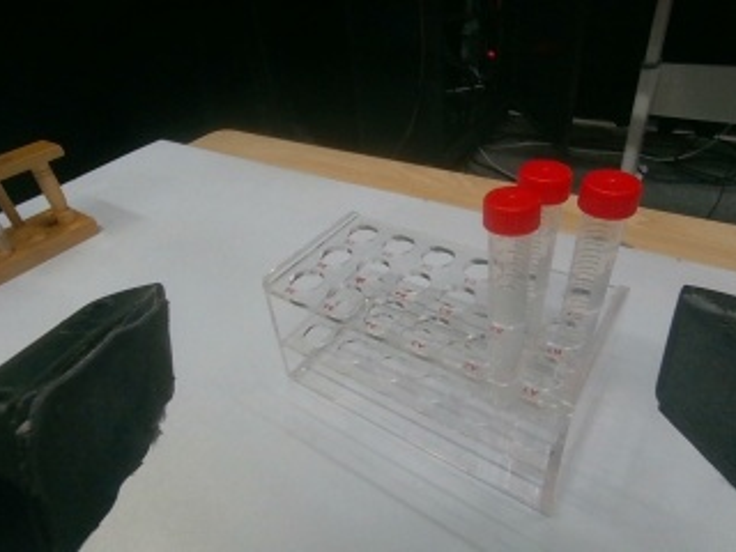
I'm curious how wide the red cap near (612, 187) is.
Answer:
21mm.
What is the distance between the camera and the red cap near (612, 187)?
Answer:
181mm.
